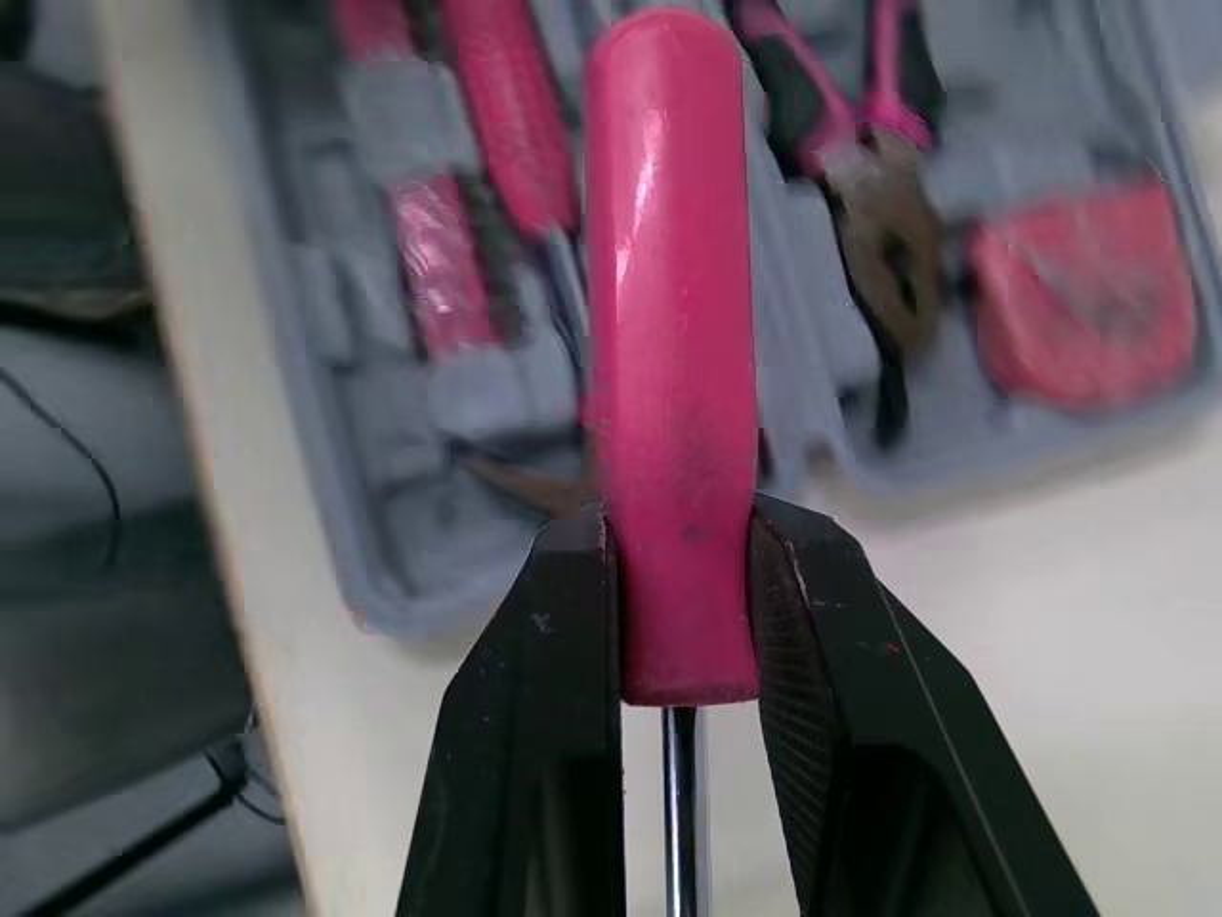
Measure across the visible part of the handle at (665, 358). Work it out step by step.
True size ≈ 1.9 cm
Edge pixels: (594, 361), (753, 355)
Apparent size = √((753 − 594)² + (361 − 355)²) = 159 px
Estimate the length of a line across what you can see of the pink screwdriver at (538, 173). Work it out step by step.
True size ≈ 2.0 cm
Edge pixels: (498, 186), (571, 164)
Apparent size = √((571 − 498)² + (186 − 164)²) = 76 px
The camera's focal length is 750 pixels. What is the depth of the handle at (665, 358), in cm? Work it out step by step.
Depth = focal length × true size / apparent size = 750 × 1.9 / 159 = 9.0 cm
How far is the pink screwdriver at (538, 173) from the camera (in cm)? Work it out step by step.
Depth = focal length × true size / apparent size = 750 × 2.0 / 76 = 19.7 cm
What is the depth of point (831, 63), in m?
0.205
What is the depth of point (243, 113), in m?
0.189
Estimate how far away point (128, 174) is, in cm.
20.3
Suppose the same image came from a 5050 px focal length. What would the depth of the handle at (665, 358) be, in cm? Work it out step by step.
Depth = focal length × true size / apparent size = 5050 × 1.9 / 159 = 60.3 cm
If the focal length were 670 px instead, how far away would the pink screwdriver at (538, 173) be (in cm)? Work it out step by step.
Depth = focal length × true size / apparent size = 670 × 2.0 / 76 = 17.6 cm
